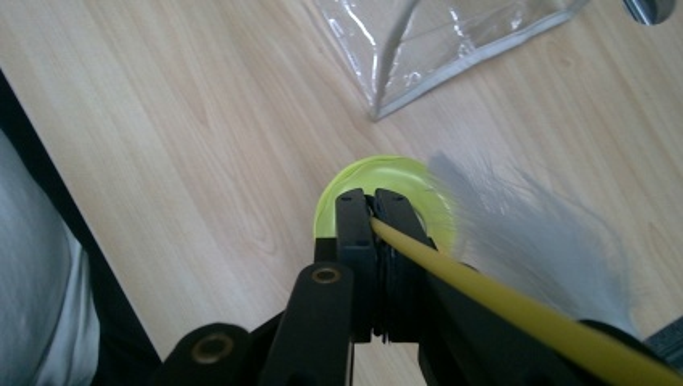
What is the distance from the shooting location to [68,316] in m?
0.312

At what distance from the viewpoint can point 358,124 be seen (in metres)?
0.291

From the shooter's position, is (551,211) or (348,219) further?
(551,211)

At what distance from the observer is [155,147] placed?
283 millimetres

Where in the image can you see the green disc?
(411,184)

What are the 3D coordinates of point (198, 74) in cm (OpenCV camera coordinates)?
(-11.6, -9.9, 28.7)

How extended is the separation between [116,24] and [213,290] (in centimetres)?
23.3

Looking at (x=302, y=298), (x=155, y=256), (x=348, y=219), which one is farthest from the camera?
(x=155, y=256)

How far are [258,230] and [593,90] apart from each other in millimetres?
311

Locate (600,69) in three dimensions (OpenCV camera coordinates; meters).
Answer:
(0.227, -0.108, 0.302)

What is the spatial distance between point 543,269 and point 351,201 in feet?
0.845

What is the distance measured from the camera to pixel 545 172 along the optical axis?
0.970 ft

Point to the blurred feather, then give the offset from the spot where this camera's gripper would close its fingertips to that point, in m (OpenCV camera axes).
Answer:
[535,242], offset (0.156, 0.032, 0.182)

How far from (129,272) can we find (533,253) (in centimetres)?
33.2

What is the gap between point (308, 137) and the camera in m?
0.289

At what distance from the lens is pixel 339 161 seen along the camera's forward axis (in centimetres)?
28.9

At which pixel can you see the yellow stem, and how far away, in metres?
(514, 309), 0.057 metres

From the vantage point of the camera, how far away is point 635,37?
12.03 inches

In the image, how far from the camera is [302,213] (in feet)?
0.937
